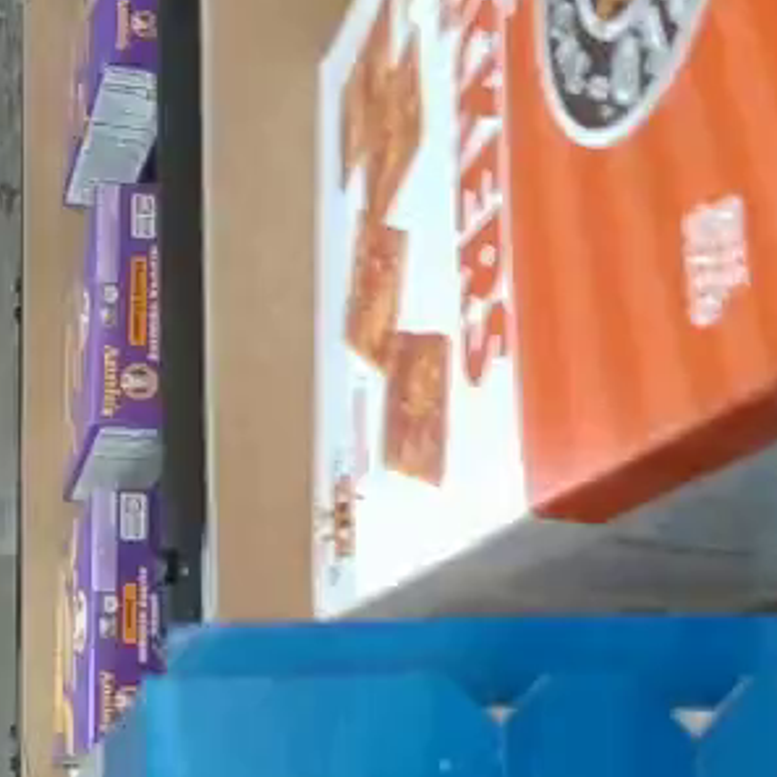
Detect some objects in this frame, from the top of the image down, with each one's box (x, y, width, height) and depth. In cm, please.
- purple box: [65, 186, 97, 314]; 84.5 cm
- purple box: [55, 492, 107, 272]; 81.7 cm

